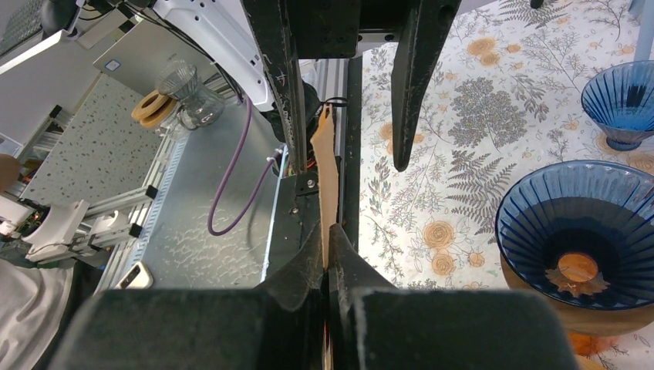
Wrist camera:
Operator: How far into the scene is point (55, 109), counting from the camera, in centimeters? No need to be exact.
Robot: 194 centimeters
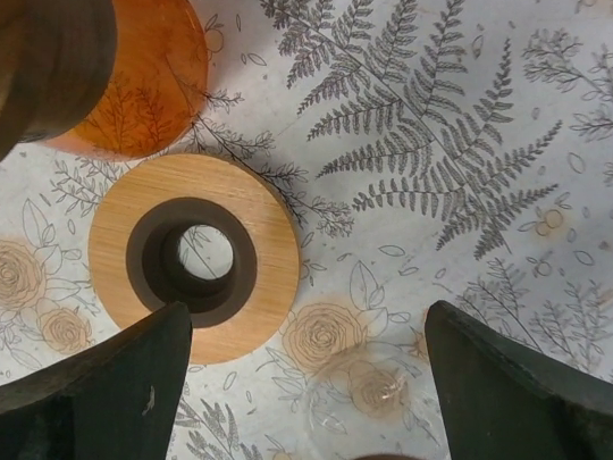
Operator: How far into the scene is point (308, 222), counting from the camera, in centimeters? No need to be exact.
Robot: 24 centimeters
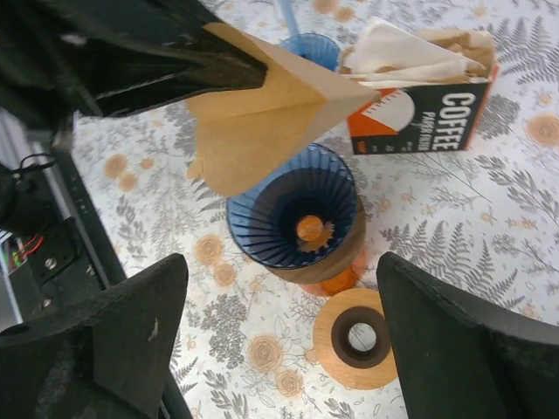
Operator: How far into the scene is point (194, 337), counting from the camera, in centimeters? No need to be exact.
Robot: 46 centimeters
